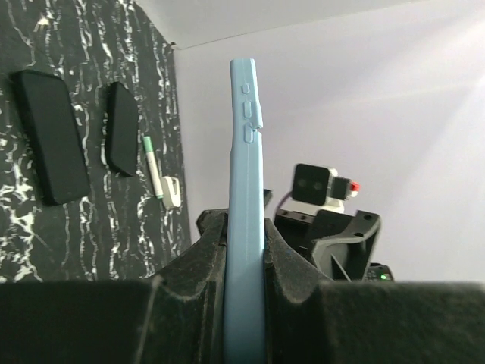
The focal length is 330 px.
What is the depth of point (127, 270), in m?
0.507
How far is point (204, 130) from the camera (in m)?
0.878
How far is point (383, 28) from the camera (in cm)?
81.9
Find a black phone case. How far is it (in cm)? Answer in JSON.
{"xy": [42, 98], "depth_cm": 36.6}
